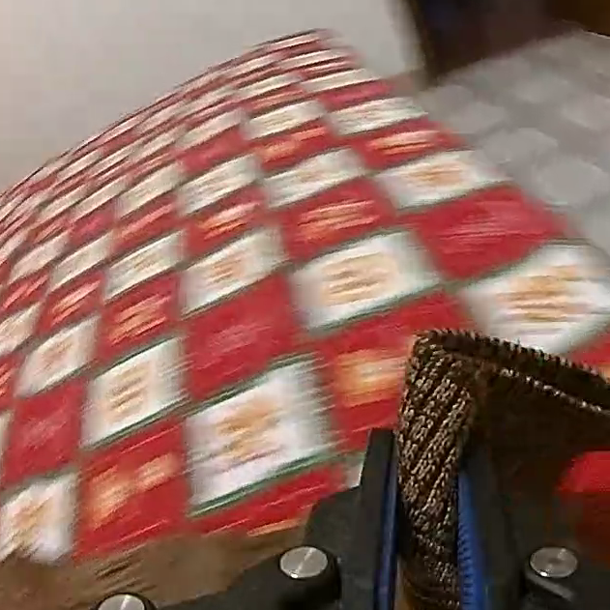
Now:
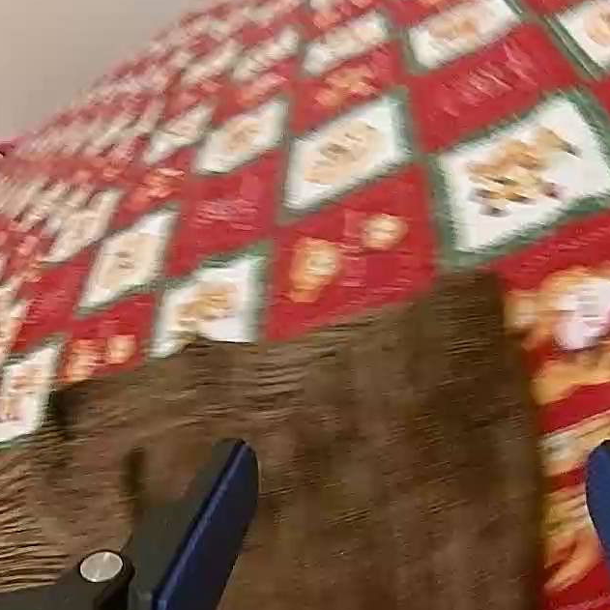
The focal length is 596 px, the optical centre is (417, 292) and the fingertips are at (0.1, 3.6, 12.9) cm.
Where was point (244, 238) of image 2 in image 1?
[56, 462]
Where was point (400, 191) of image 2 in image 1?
[166, 440]
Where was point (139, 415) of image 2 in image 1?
out of view
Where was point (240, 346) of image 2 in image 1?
[54, 561]
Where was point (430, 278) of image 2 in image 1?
[183, 522]
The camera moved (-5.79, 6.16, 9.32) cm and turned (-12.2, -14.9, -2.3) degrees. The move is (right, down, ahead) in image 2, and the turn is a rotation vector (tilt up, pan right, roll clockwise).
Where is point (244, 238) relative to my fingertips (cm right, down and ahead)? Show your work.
In image 1: (56, 462)
Lens distortion: too large to triangulate
Depth by eye ≈ 33.3 cm
Right of the camera ≈ -10.1 cm
Down from the camera ≈ -3.1 cm
From the fingertips = (right, down, depth) - fingertips = (-10.1, -3.1, 33.3) - (0.1, 3.6, 12.9) = (-10.2, -6.7, 20.4) cm
Would closing now pinch that exact spot? no
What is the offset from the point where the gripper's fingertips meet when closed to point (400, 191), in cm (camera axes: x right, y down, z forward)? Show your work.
In image 1: (166, 440)
Lens distortion: too large to triangulate
Depth by eye ≈ 29.5 cm
Right of the camera = (x - centre x) · depth / focal length = (400 - 417) · 29.5 / 596 = -0.8 cm
Down from the camera = (y - centre y) · depth / focal length = (191 - 292) · 29.5 / 596 = -5.0 cm
From the fingertips = (right, down, depth) - fingertips = (-0.8, -5.0, 29.5) - (0.1, 3.6, 12.9) = (-0.9, -8.6, 16.6) cm
Would closing now pinch that exact spot? no
